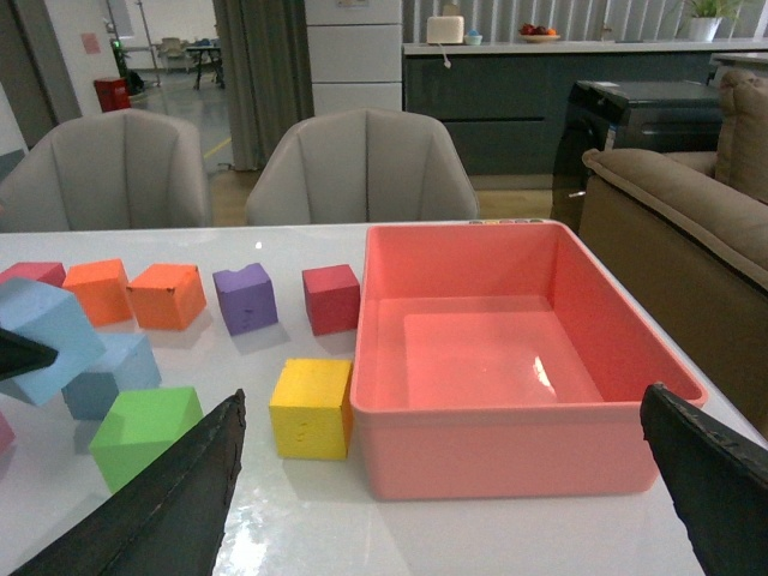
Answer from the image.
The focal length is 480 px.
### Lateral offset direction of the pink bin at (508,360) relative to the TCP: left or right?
Right

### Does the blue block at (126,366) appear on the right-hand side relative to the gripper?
No

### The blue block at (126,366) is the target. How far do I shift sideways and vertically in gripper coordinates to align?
Left: 24.9 centimetres; down: 21.0 centimetres

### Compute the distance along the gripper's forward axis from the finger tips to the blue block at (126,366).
27.2 centimetres

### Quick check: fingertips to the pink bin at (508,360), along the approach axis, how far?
34.4 centimetres

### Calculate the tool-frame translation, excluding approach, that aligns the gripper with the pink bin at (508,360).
Right: 12.7 centimetres; down: 25.8 centimetres

